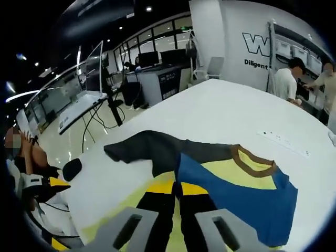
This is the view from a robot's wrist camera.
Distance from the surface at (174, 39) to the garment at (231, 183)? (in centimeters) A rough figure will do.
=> 385
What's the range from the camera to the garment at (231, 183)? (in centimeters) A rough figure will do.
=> 18
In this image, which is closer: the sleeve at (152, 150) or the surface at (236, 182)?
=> surface at (236, 182)
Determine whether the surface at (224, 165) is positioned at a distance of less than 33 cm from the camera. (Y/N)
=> Y.
